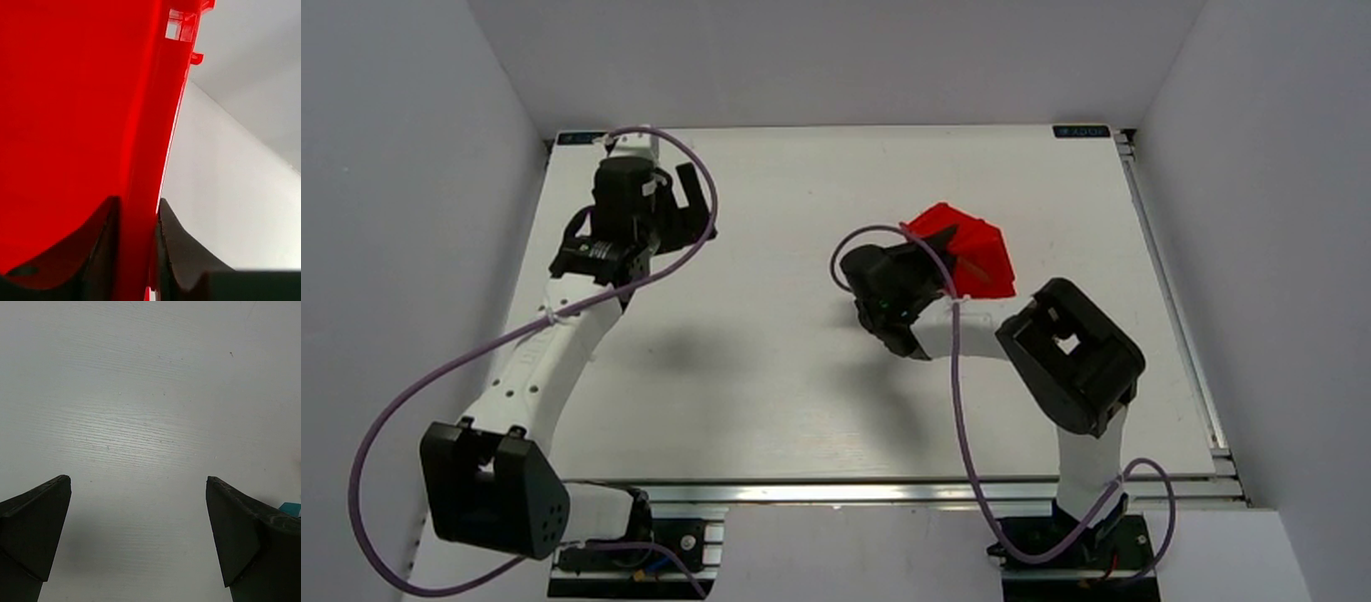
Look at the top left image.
Of the surface at (113,150) and the surface at (148,167), the one farther from the camera is the surface at (113,150).
Between the surface at (251,106) and the surface at (15,28), the lens is nearest to the surface at (15,28).
Relative to the camera, the tilted red bin at (42,75) sits at a depth of 17.0 centimetres.
The depth of the surface at (16,130) is 17.6 centimetres.
Between the surface at (113,150) and the tilted red bin at (42,75), the distance is 4.9 centimetres.
The Euclidean distance from the surface at (15,28) to the surface at (16,130) measures 4.7 centimetres.
The estimated distance from the surface at (251,106) to the surface at (100,28) is 56.2 centimetres.
